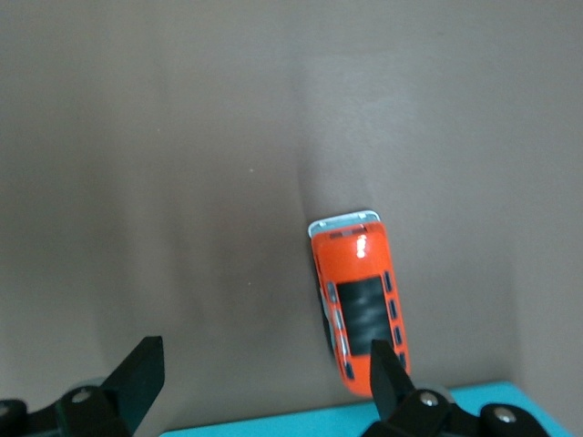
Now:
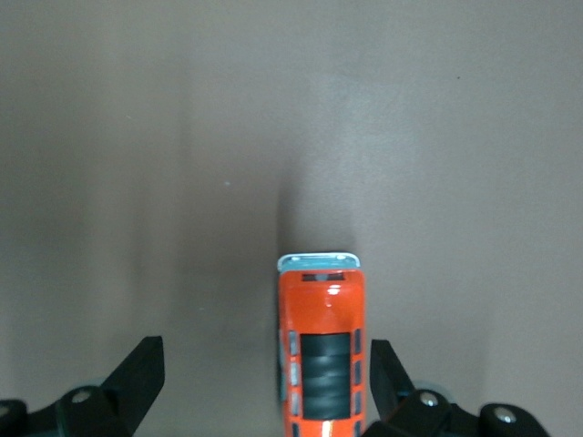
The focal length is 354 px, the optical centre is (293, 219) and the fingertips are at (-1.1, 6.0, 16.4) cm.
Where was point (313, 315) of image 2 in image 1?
[345, 266]
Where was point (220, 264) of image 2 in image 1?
[258, 241]
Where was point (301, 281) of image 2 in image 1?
[330, 239]
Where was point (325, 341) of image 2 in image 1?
[360, 285]
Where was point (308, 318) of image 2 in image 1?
[341, 269]
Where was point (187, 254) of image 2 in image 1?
[226, 237]
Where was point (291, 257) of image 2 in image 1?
[319, 223]
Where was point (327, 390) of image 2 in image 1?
[369, 326]
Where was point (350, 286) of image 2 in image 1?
[373, 236]
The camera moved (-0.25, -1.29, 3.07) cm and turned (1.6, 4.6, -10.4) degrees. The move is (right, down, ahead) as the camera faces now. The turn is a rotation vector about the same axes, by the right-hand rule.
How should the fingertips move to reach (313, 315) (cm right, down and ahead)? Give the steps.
Match in image 1: (345, 266)
Lens distortion: small
With the camera's turn undone = (345, 266) rotated by (-1.6, -4.6, 10.4) degrees = (306, 282)
Disparity in y = 282 − 315 = -33 px
Pixels from centre = 282 − 219 = 63 px
Depth = (focal length × move down − pixels from centre × move ahead) / disparity = (354 × (-1.29) − 63 × 3.07) / (-33) = (-456.66 − 193.41) / (-33) = -650.07 / (-33) = 19.7 cm
Right of the camera = (x − centre x) × depth / focal length = (313 − 293) × 19.7 / 354 = 1.1 cm
Down from the camera = (y − centre y) × depth / focal length = (315 − 219) × 19.7 / 354 = 5.3 cm
Offset = (right, down, depth) − fingertips = (1.1, 5.3, 19.7) − (-1.1, 6.0, 16.4) = (2.2, -0.7, 3.3) cm
Between the fingers? no
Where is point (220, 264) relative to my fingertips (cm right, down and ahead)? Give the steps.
Match in image 1: (258, 241)
Lens distortion: small
With the camera's turn undone = (258, 241) rotated by (-1.6, -4.6, 10.4) degrees = (225, 242)
Disparity in y = 242 − 264 = -22 px
Pixels from centre = 242 − 219 = 23 px
Depth = (focal length × move down − pixels from centre × move ahead) / disparity = (354 × (-1.29) − 23 × 3.07) / (-22) = (-456.66 − 70.61) / (-22) = -527.27 / (-22) = 24.0 cm
Right of the camera = (x − centre x) × depth / focal length = (220 − 293) × 24.0 / 354 = -4.9 cm
Down from the camera = (y − centre y) × depth / focal length = (264 − 219) × 24.0 / 354 = 3.1 cm
Offset = (right, down, depth) − fingertips = (-4.9, 3.1, 24.0) − (-1.1, 6.0, 16.4) = (-3.8, -2.9, 7.6) cm
Between the fingers? no
